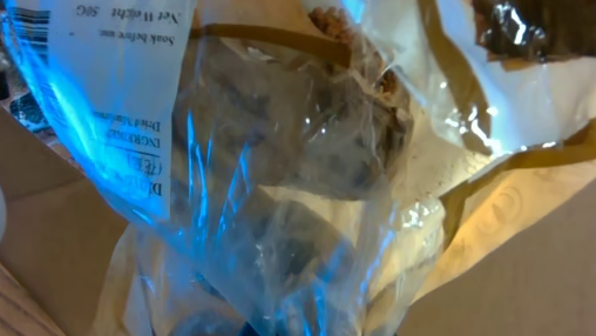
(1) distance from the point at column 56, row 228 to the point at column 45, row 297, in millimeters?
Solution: Straight line: 46 mm.
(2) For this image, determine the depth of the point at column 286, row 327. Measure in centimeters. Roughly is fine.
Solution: It's about 7 cm away.
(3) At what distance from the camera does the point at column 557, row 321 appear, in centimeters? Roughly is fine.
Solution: Estimated at 24 cm.
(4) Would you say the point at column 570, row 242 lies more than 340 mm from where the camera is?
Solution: no
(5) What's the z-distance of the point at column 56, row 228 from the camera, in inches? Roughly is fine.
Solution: About 9 in.
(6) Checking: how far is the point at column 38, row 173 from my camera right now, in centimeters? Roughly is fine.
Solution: Its depth is about 21 cm.
